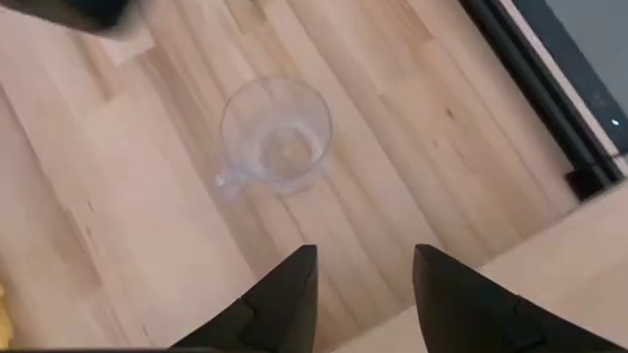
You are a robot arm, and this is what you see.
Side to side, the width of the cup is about 3.7 inches.
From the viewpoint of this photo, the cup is 14.0 inches away.
